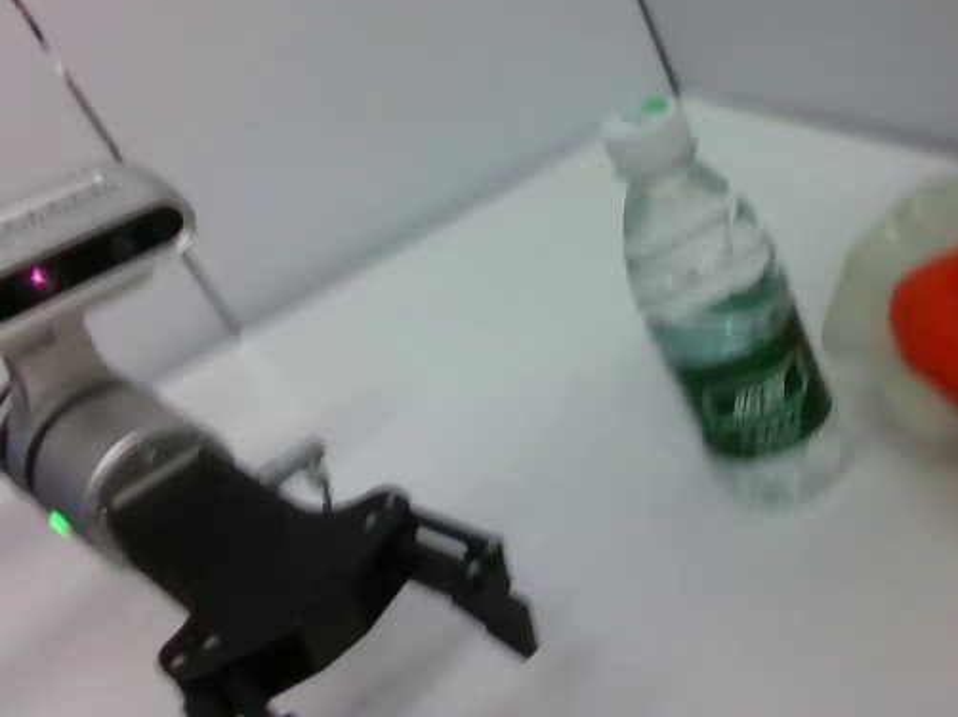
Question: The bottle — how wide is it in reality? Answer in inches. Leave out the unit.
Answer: 2.2

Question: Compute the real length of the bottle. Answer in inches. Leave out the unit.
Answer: 6.8

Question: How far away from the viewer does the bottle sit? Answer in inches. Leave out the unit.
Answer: 16.9

